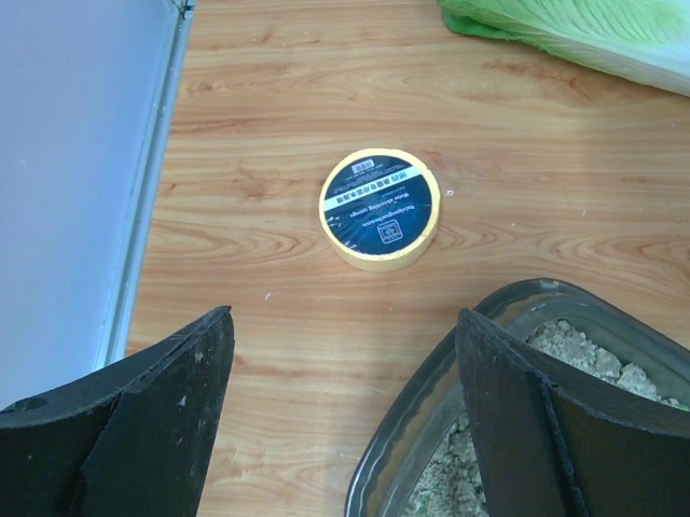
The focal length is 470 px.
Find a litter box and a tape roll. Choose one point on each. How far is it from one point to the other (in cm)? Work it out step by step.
Litter box: at (540, 301), depth ≈ 32.0 cm
Tape roll: at (378, 204), depth ≈ 40.7 cm
Offset in the image plane ≈ 13.1 cm
Depth offset = 40.7 - 32.0 = 8.7 cm
Total distance = √(offset in the image plane² + depth offset²) = √(13.1² + 8.7²) = 15.7 cm
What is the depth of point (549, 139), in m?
0.447
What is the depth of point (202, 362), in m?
0.115
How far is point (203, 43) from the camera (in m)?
0.535
